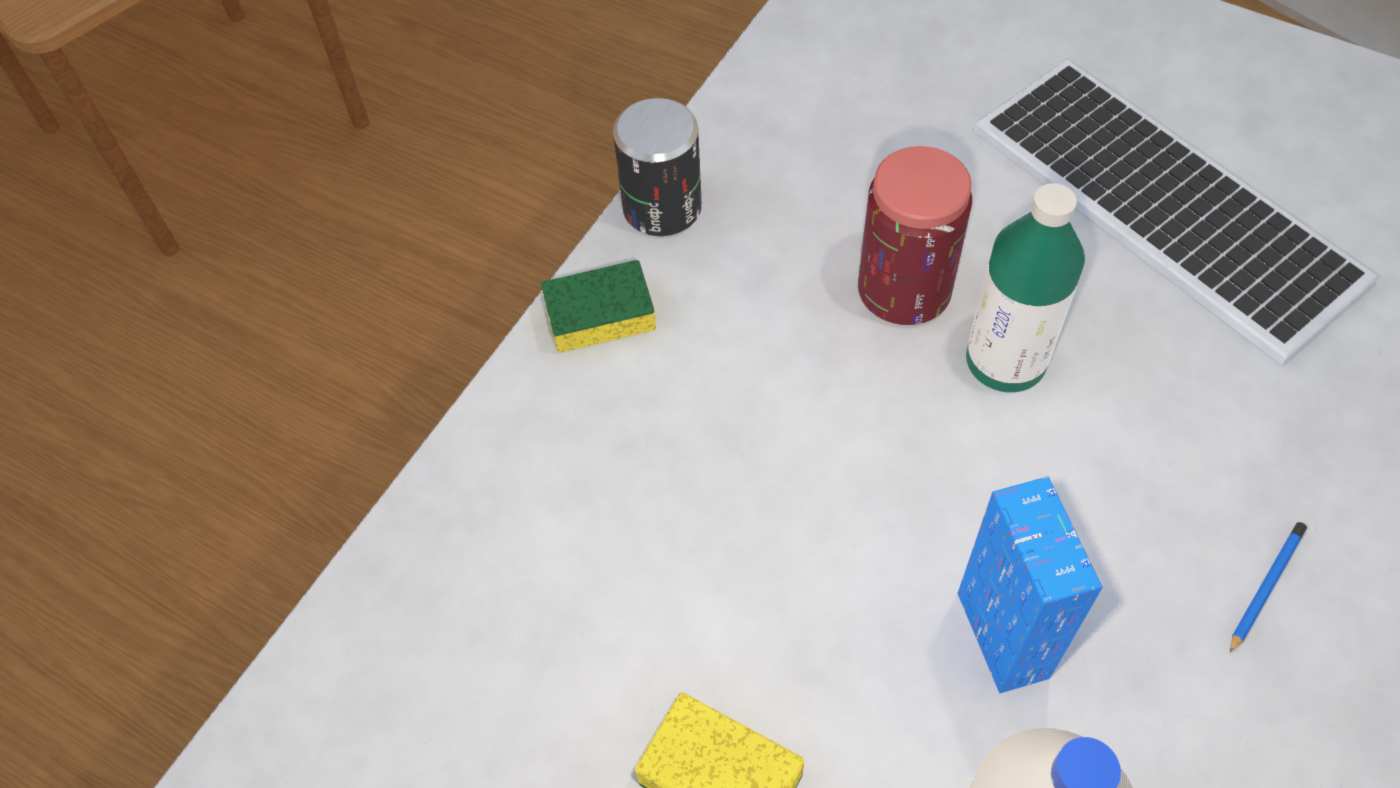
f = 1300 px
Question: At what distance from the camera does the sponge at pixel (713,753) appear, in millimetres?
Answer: 905 millimetres.

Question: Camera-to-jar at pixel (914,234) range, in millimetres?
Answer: 1025 millimetres.

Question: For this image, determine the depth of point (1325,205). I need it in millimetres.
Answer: 1191 millimetres.

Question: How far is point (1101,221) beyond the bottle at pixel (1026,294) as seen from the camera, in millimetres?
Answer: 197 millimetres.

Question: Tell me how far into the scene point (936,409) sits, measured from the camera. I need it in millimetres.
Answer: 1089 millimetres.

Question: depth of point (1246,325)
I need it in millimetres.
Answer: 1108 millimetres.

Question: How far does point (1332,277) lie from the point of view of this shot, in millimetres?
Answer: 1127 millimetres.

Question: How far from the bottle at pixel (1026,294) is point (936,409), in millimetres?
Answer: 148 millimetres.

